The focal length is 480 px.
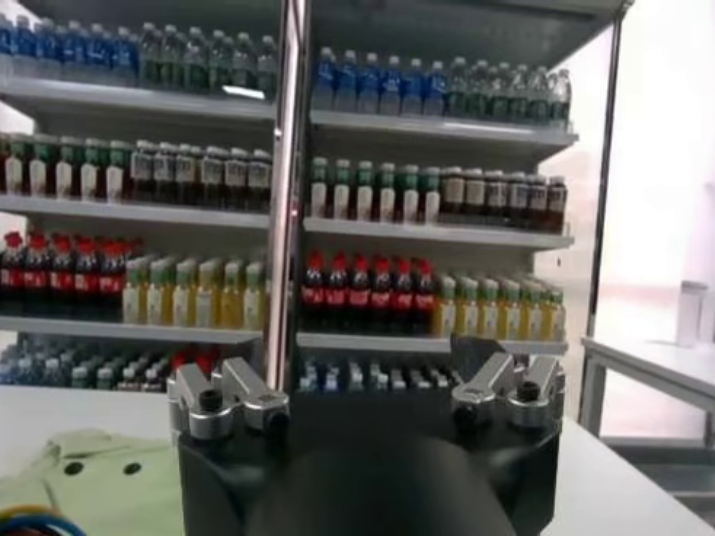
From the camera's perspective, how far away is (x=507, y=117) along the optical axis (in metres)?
1.57

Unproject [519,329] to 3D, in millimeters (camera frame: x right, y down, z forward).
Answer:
(516, 198, 1504)

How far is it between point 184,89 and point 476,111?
36.71 inches

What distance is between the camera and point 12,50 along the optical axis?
1412 mm

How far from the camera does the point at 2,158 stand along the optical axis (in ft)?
4.62

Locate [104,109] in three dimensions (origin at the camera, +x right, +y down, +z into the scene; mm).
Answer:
(-791, -492, 1503)

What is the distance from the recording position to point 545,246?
155.1cm

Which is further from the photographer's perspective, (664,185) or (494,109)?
(664,185)

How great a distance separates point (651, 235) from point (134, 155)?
2101 mm

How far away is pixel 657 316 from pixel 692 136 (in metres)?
0.82

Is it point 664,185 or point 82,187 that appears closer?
point 82,187

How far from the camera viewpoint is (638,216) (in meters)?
2.08

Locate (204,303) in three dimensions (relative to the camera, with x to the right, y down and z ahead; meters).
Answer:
(-0.463, 0.109, 1.458)

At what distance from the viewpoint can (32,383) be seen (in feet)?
4.67

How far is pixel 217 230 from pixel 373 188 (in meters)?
0.59

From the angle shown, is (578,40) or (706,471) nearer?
(578,40)

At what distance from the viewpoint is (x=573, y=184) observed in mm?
1557

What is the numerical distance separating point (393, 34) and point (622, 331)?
63.49 inches

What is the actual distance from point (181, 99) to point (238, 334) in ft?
2.34

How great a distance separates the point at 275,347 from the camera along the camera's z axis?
139.6cm

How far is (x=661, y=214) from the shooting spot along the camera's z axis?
2.09 metres
